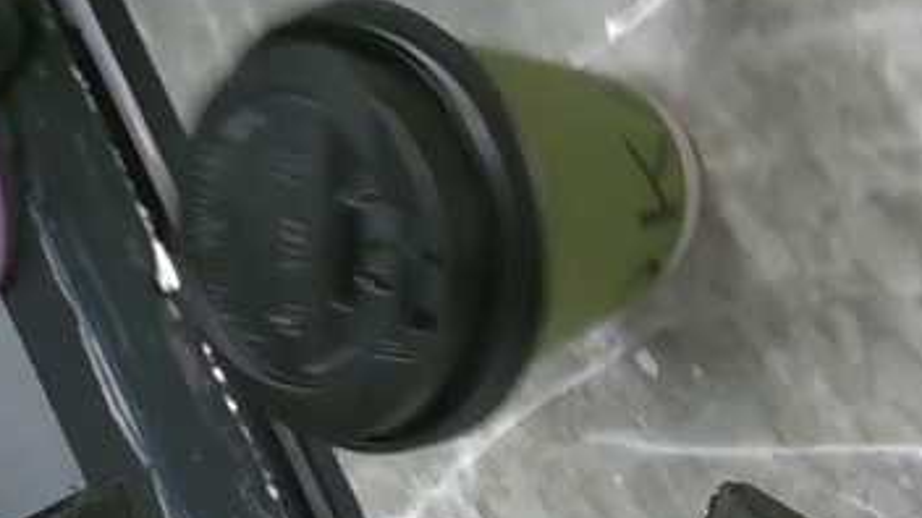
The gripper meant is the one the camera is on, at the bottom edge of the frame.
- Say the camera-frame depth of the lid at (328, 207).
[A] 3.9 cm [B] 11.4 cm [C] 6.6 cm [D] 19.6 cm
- [D]
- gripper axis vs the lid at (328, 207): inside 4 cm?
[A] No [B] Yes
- [B]
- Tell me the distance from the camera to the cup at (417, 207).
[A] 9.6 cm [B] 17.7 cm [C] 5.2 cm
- [B]
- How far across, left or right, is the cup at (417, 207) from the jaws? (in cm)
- left: 0.2 cm
